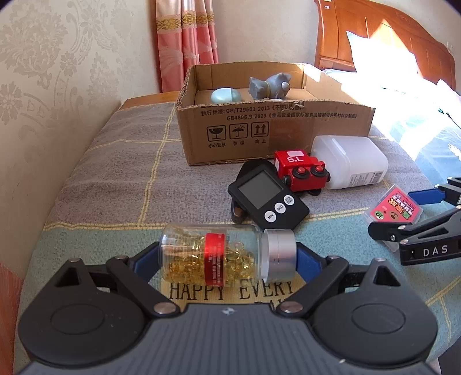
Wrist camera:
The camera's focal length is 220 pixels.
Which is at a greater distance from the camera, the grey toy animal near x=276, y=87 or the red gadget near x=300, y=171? The grey toy animal.
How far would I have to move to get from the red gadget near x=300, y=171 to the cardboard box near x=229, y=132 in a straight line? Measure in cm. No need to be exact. 9 centimeters.
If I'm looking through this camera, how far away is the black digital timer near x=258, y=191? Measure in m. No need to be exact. 0.20 meters.
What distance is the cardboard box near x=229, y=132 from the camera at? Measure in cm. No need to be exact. 23 centimeters.
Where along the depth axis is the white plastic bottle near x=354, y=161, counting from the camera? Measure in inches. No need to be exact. 8 inches.
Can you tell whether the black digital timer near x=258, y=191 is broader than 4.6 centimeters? Yes.
